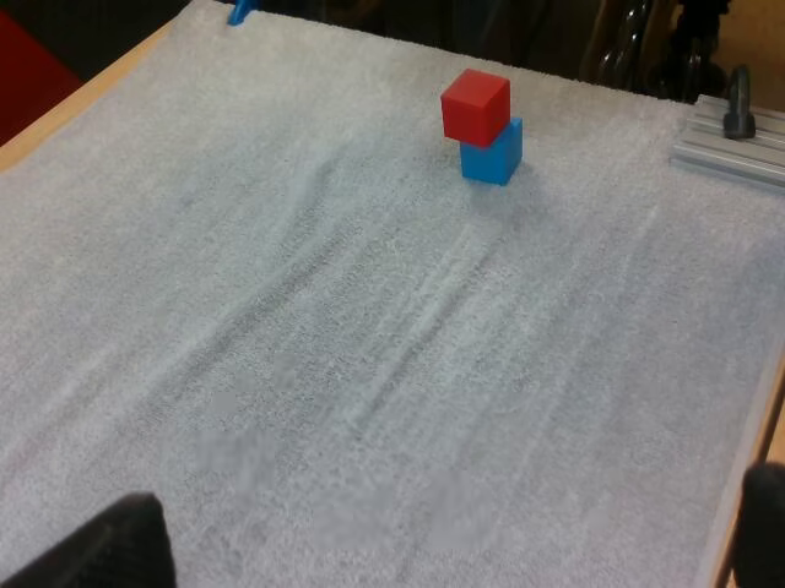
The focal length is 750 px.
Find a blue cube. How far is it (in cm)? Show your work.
Position in the image: (493, 150)
Edges: (460, 151), (521, 151)
Size in pixels = 521 - 460 = 61 px
Physical size: about 4.9 cm
Depth = focal length * physical size / size in pixels = 750 * 4.9 / 61 = 60.2 cm
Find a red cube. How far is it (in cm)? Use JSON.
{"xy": [477, 107], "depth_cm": 53.5}
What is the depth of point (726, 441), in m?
0.411
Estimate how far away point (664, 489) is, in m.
0.397
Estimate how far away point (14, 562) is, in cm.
41.1
